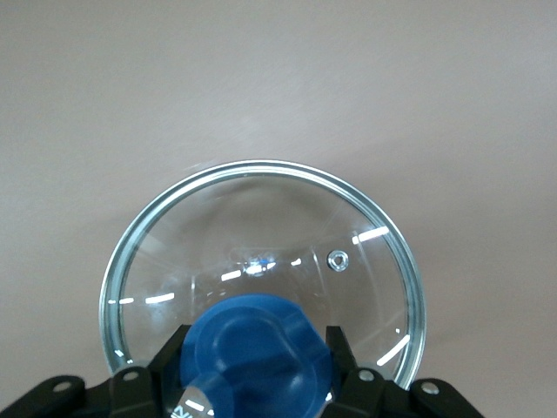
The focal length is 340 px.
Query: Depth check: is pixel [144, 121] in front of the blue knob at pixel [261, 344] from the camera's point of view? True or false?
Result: False
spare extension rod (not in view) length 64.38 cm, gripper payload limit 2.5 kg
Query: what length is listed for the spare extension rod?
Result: The spare extension rod is listed at 64.38 cm.
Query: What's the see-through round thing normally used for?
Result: It's a lid, normally used to cover a pot or pan while cooking.
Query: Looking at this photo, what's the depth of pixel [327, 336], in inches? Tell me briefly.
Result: Its depth is about 5.8 in.
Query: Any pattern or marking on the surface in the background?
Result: No, it looks plain
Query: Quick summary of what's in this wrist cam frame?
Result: A round, clear glass lid lies on a plain light surface, with a blue object and the black gripper parts in front of it at the bottom.
